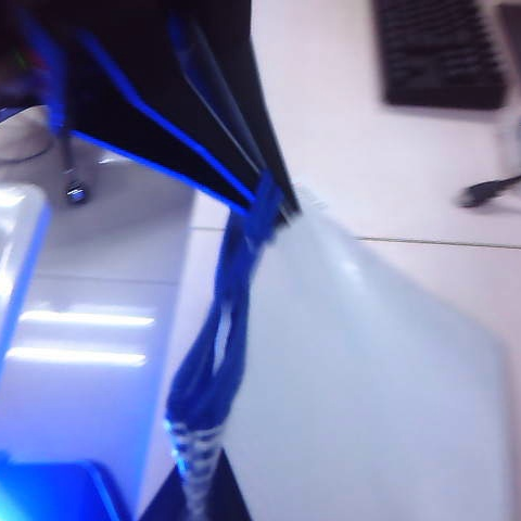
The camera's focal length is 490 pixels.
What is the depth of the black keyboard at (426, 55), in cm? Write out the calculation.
Physical size ≈ 13.1 cm
Edges: (378, 55), (495, 55)
Apparent size = 495 − 378 = 117 px
Depth = focal length × physical size ÷ apparent size = 490 × 13.1 ÷ 117 = 54.9 cm
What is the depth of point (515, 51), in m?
0.631
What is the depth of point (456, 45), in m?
0.582
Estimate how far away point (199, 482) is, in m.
0.084
